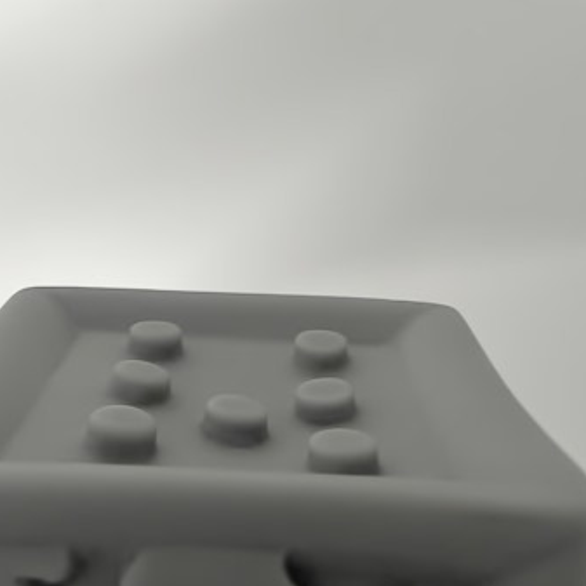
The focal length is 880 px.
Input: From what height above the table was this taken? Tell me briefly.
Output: The camera is at 8.6 in.
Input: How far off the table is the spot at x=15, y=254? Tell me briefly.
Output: It's 0.0 in up.
